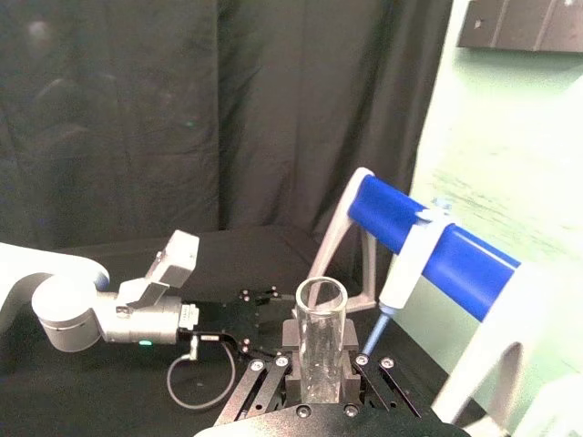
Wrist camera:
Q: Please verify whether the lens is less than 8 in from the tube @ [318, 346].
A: yes
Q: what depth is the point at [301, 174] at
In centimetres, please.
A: around 88.7 cm
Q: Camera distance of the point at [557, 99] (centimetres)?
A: around 64.8 cm
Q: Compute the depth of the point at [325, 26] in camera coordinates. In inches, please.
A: around 28.9 in
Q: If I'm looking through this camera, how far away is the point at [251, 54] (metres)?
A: around 0.723 m
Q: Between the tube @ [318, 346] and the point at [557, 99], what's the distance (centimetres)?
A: around 73.7 cm
